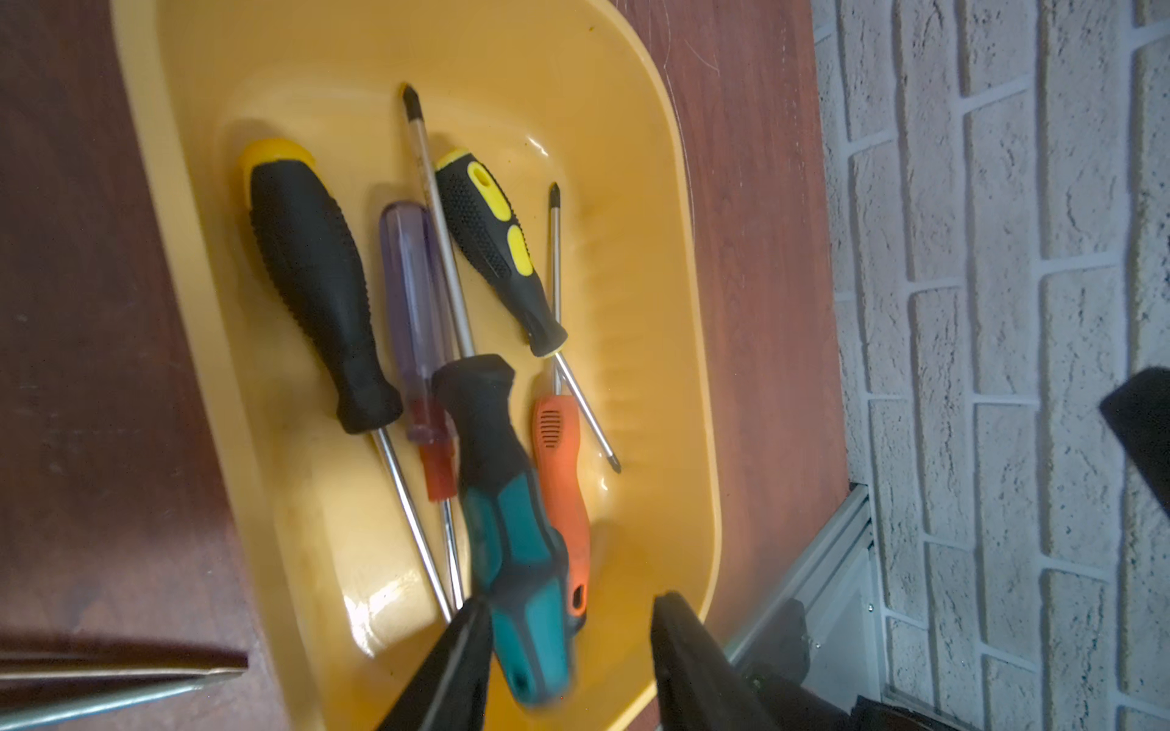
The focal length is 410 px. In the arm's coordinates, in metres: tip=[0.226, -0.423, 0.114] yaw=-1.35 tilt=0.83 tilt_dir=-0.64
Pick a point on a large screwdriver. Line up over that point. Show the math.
Large screwdriver: pixel (311, 257)
Going straight down, the gripper lands at: (531, 581)
Error right in the picture ≈ -0.044 m
Error up in the picture ≈ 0.086 m
Picture right, in the arm's axes = (cos(yaw), sin(yaw)) = (cos(-1.35), sin(-1.35)) = (0.219, -0.976)
Picture up, in the arm's axes = (-sin(yaw), cos(yaw)) = (0.976, 0.219)
Move = error right × picture right + error up × picture up = -0.044 × (0.219, -0.976) + 0.086 × (0.976, 0.219) = (0.074, 0.062) m
Goal = tip + move = (0.226, -0.423) + (0.074, 0.062) = (0.300, -0.361) m
Length of the move = √(0.074² + 0.062²) = 0.097 m
Already lined up (within 0.02 m)? 0.097 ≥ 0.02, so no
